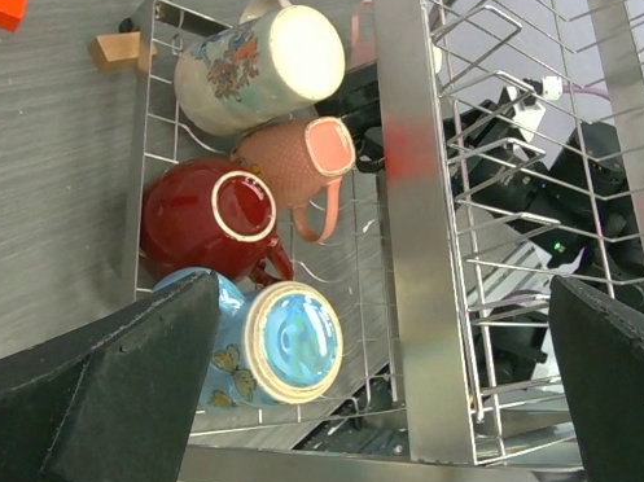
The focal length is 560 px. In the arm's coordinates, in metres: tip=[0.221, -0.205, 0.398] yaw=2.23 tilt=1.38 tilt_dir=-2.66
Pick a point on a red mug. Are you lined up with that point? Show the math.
Red mug: at (210, 207)
Spot straight below the gripper: (28, 400)
Gap right in the image ≈ 0.058 m
Gap up in the image ≈ 0.129 m
Image right, in the arm's axes = (cos(yaw), sin(yaw)) = (cos(2.23), sin(2.23)) = (-0.612, 0.790)
Image up, in the arm's axes = (-sin(yaw), cos(yaw)) = (-0.790, -0.612)
Move = gap right × image right + gap up × image up = 0.058 × (-0.612, 0.790) + 0.129 × (-0.790, -0.612) = (-0.137, -0.033) m
Target = tip + move = (0.221, -0.205) + (-0.137, -0.033) = (0.084, -0.238) m
Distance to move = √((-0.137)² + (-0.033)²) = 0.141 m
Lined up (within 0.02 m)? 0.141 ≥ 0.02, so no
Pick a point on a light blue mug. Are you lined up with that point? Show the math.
Light blue mug: at (275, 364)
Spot straight below the gripper: (28, 400)
Gap right in the image ≈ 0.104 m
Gap up in the image ≈ 0.018 m
Image right, in the arm's axes = (cos(yaw), sin(yaw)) = (cos(2.23), sin(2.23)) = (-0.612, 0.790)
Image up, in the arm's axes = (-sin(yaw), cos(yaw)) = (-0.790, -0.612)
Move = gap right × image right + gap up × image up = 0.104 × (-0.612, 0.790) + 0.018 × (-0.790, -0.612) = (-0.078, 0.071) m
Target = tip + move = (0.221, -0.205) + (-0.078, 0.071) = (0.143, -0.134) m
Distance to move = √((-0.078)² + 0.071²) = 0.105 m
Lined up (within 0.02 m)? 0.105 ≥ 0.02, so no
